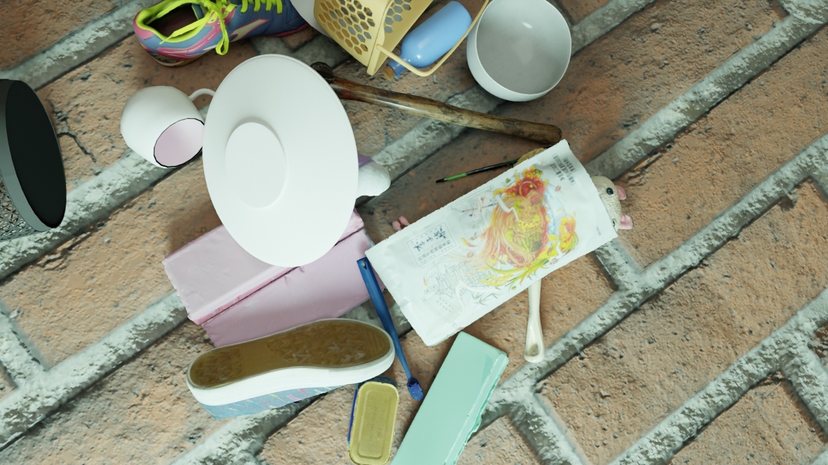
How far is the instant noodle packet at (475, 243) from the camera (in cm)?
70.1
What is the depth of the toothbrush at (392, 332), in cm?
72.4
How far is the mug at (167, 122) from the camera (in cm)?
70.5
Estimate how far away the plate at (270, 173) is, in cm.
63.3
